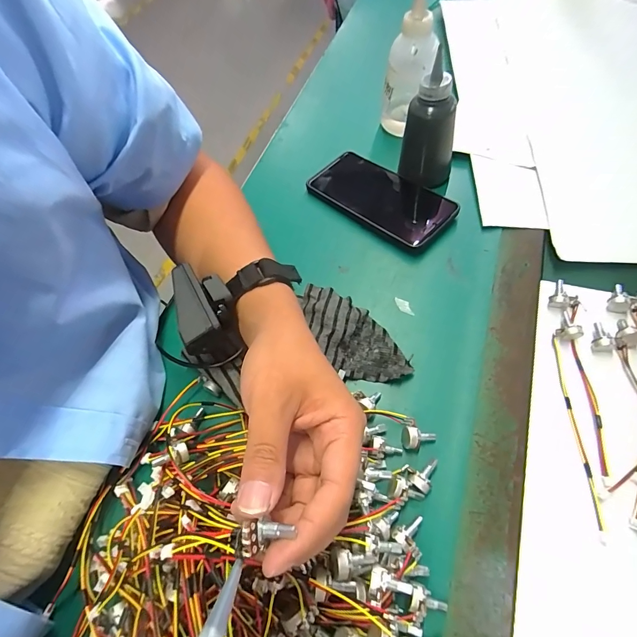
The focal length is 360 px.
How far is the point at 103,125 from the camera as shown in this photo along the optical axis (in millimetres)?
242

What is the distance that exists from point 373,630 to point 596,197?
1.199m

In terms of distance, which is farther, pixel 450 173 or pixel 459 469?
pixel 450 173

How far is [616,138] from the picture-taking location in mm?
887

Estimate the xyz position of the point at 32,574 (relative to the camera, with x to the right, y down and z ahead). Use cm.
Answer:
(-18.4, 16.5, 23.4)

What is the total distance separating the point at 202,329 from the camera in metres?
0.262

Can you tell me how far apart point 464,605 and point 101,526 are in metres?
0.258

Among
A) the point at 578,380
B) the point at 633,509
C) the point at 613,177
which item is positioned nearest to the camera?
the point at 633,509

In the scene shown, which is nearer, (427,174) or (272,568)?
(272,568)

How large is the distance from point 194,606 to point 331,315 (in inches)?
8.59

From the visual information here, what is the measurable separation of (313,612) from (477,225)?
0.371 m

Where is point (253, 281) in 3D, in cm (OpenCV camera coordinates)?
(-5.1, -2.9, 28.3)

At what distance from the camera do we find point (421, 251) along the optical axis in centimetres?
37.8

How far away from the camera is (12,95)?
0.591 ft

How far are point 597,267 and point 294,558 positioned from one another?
0.382 meters

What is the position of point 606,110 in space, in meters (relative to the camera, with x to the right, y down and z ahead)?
(0.668, -0.483, 0.846)

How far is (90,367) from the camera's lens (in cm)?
27.1

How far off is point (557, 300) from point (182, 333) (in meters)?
0.330

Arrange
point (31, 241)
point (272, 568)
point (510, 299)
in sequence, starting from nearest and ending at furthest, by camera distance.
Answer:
point (272, 568)
point (31, 241)
point (510, 299)

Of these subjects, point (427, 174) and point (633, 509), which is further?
point (427, 174)

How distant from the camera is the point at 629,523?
254mm

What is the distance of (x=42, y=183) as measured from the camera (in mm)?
200

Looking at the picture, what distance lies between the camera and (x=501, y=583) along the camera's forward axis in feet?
0.782
